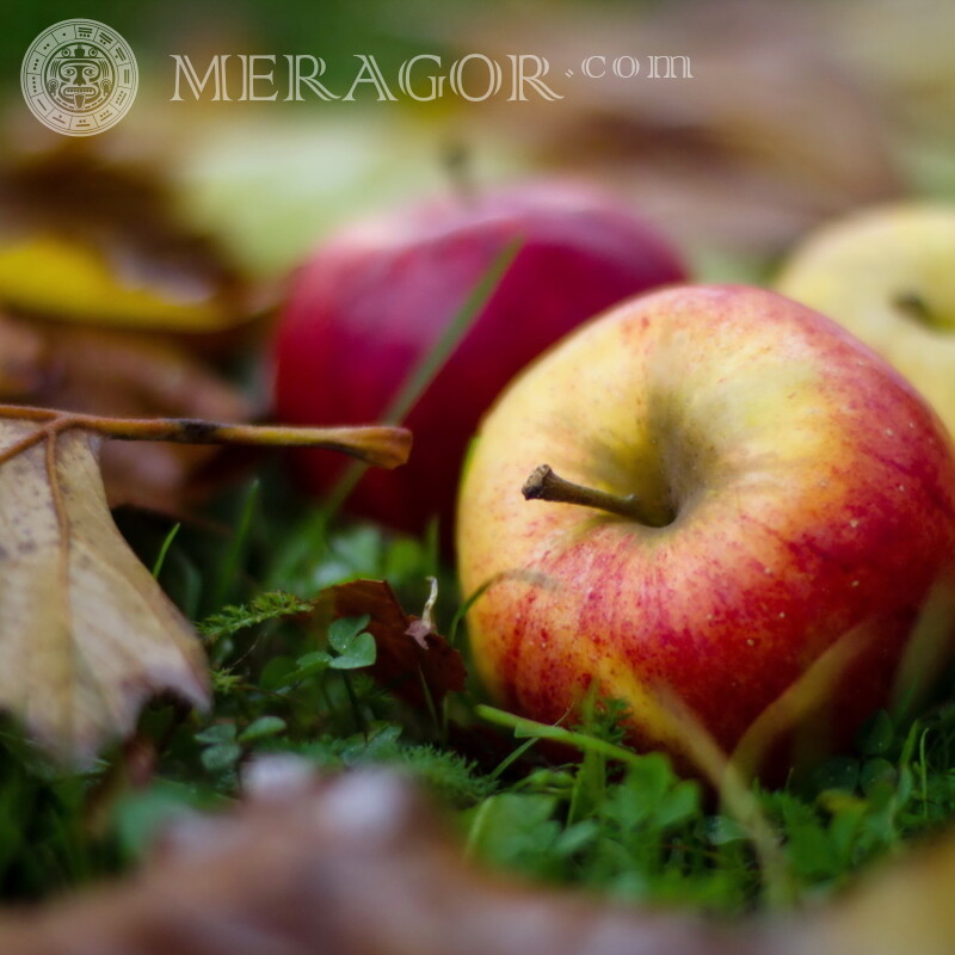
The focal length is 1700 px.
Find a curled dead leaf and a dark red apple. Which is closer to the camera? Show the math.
Curled dead leaf: pixel (402, 645), depth ≈ 23.3 cm
Dark red apple: pixel (418, 301), depth ≈ 29.8 cm
Depths: 23.3 < 29.8
Closer: curled dead leaf
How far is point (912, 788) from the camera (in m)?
0.22
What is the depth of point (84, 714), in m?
0.20
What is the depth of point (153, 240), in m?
0.40
